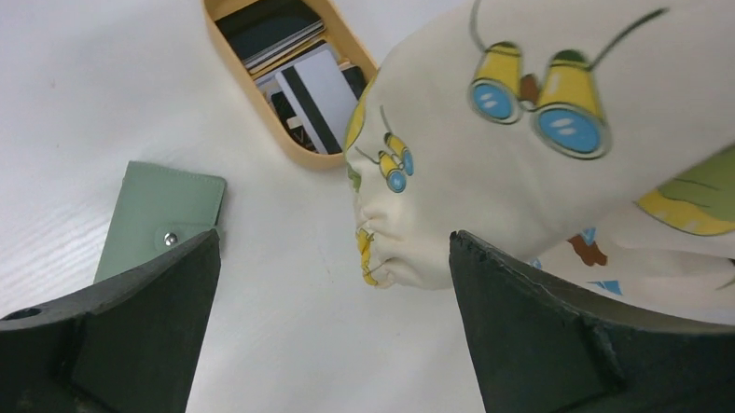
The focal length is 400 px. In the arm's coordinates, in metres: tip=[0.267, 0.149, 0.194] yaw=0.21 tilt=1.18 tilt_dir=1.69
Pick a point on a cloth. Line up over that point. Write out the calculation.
Cloth: pixel (541, 137)
Spot straight below the gripper: (288, 275)
Offset right in the picture ≈ 0.041 m
Offset up in the picture ≈ 0.017 m
Picture right, in the arm's axes = (cos(yaw), sin(yaw)) = (cos(0.21), sin(0.21)) = (0.978, 0.208)
Picture up, in the arm's axes = (-sin(yaw), cos(yaw)) = (-0.208, 0.978)
Move = offset right * picture right + offset up * picture up = 0.041 * (0.978, 0.208) + 0.017 * (-0.208, 0.978) = (0.037, 0.025) m
Goal = tip + move = (0.267, 0.149) + (0.037, 0.025) = (0.304, 0.174) m
Length of the move = sqrt(0.037^2 + 0.025^2) = 0.045 m
Lined up before the move (within 0.02 m)? 0.045 >= 0.02, so no
